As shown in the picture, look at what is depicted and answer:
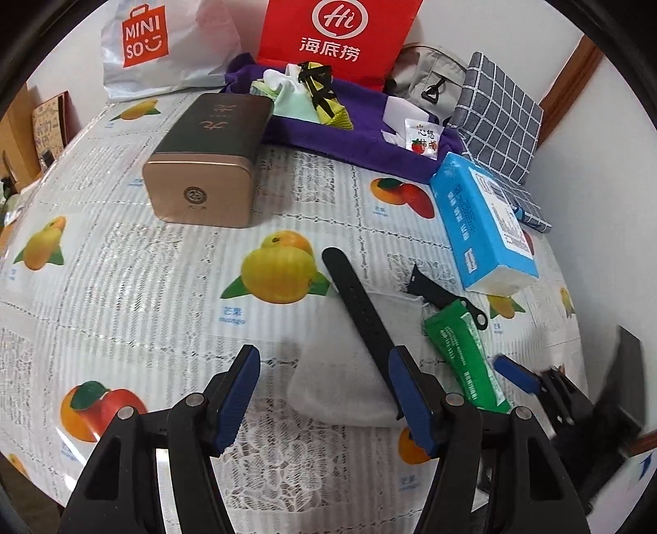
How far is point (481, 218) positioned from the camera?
0.654ft

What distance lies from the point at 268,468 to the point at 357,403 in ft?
0.235

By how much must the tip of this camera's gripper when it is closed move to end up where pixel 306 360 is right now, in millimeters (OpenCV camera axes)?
(-11, 13, 27)

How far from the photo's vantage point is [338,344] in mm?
168

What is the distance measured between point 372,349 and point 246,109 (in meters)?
0.214

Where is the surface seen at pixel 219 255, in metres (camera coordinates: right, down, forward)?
(-0.077, -0.022, 0.173)

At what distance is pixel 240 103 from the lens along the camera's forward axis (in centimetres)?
16.9

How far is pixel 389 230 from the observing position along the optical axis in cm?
23.2

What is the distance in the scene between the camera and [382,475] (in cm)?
13.3

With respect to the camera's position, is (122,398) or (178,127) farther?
(178,127)

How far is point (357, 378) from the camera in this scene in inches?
6.28

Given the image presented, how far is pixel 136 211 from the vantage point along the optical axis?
0.168 meters

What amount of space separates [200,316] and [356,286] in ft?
0.370

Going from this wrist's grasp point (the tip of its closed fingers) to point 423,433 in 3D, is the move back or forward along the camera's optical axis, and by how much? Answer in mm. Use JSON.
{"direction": "back", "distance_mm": 63}

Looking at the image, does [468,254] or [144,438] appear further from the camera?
[468,254]

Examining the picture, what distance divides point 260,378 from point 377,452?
9.2cm

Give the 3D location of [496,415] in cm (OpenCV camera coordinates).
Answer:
(6.0, 4.6, 6.5)

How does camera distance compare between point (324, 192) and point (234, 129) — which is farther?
point (324, 192)

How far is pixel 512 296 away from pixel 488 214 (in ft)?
0.393

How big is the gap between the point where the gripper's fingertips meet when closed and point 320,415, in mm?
48

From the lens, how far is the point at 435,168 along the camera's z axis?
27.0 centimetres

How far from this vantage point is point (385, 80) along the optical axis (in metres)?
0.342

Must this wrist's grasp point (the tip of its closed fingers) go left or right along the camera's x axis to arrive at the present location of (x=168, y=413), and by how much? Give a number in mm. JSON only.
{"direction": "left", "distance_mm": 55}

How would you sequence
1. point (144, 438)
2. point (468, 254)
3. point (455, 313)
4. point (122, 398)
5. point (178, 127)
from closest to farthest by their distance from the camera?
point (144, 438), point (122, 398), point (178, 127), point (455, 313), point (468, 254)

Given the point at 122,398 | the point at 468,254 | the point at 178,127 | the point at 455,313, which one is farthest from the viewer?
the point at 468,254

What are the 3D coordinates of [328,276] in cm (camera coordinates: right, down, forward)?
(0.3, -0.7, 19.0)

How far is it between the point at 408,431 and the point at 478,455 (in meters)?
0.122
